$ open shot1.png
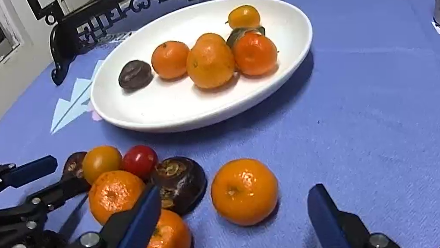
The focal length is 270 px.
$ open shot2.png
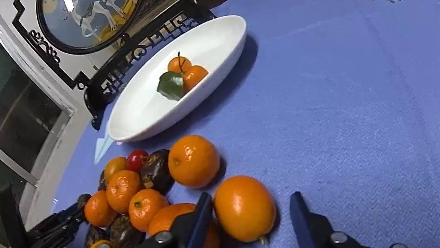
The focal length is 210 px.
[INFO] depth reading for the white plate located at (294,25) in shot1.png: 27.8 cm
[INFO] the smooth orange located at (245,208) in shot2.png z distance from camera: 10.8 cm
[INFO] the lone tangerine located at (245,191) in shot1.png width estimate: 4.1 cm
